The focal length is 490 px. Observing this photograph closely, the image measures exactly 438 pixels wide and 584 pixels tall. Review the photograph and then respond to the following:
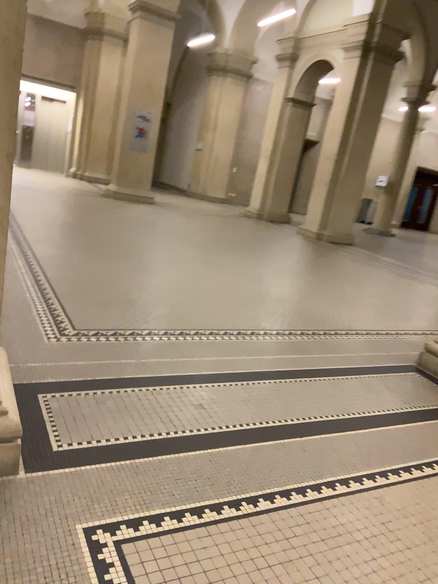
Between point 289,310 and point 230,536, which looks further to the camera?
point 289,310

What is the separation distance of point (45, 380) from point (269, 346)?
5.45 ft

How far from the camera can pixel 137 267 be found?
4977 millimetres

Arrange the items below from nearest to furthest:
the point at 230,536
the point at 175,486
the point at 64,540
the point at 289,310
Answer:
the point at 64,540, the point at 230,536, the point at 175,486, the point at 289,310

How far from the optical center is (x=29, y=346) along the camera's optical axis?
9.20ft

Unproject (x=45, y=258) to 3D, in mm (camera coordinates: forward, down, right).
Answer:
(4676, -268, -1660)

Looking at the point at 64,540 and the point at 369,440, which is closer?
the point at 64,540

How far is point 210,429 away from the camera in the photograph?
7.64ft

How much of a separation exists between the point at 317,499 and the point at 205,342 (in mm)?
1599

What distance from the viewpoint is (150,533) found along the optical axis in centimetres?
161

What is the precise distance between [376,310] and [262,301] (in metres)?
1.23

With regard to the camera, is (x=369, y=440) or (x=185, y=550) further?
(x=369, y=440)

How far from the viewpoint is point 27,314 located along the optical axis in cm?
326

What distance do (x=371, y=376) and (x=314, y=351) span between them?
45cm

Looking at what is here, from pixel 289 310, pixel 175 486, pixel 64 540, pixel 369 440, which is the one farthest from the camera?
pixel 289 310

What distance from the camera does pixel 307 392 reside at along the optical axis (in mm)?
2957

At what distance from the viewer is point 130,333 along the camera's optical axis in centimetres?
331

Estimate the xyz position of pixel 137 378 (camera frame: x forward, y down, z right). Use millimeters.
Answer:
(2680, 513, -448)

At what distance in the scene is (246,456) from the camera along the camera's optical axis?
7.10 feet

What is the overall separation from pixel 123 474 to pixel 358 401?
1614mm

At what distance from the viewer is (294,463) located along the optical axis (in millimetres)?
2182

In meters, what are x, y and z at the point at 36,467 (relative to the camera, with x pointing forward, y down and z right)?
(1.82, 0.68, -0.68)

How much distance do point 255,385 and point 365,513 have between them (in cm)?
107
